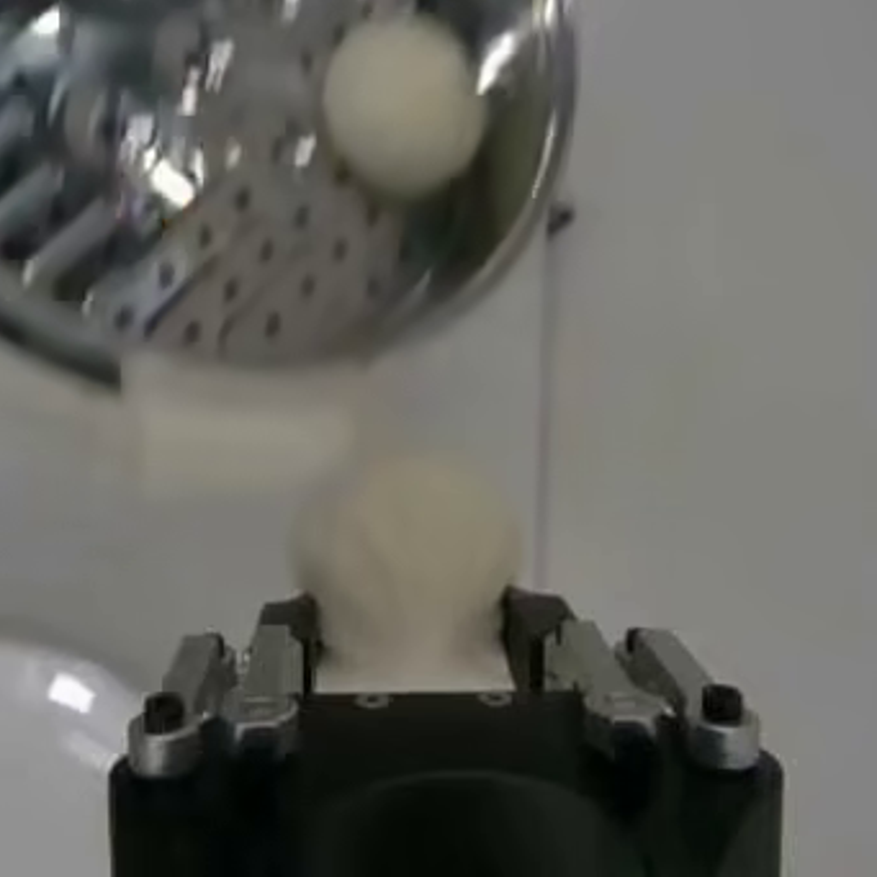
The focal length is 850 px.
Would a 11 cm slot accommodate the round cream-white dough bun located at (405, 109) widthwise?
1. No 2. Yes
2
Guess how far the round cream-white dough bun located at (405, 109) is from the lens.
1. 35.6 cm 2. 70.8 cm
1
